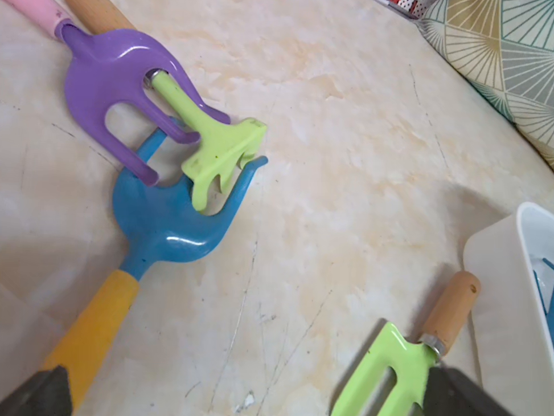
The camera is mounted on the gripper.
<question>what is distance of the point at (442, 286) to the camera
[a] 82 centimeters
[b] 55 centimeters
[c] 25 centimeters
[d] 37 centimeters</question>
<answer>[d] 37 centimeters</answer>
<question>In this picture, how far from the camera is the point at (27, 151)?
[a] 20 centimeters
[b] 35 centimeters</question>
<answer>[a] 20 centimeters</answer>
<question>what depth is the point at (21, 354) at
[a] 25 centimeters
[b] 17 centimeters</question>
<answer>[b] 17 centimeters</answer>
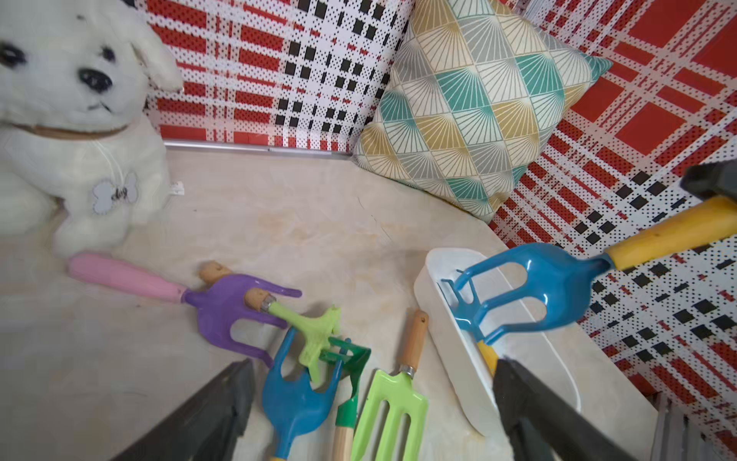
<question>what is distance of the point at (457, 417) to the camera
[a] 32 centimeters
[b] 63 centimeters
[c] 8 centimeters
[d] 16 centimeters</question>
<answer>[a] 32 centimeters</answer>
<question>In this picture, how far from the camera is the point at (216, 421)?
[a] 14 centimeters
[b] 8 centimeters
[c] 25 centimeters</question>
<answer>[b] 8 centimeters</answer>
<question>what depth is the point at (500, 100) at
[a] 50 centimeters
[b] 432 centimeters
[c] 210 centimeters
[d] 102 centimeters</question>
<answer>[a] 50 centimeters</answer>
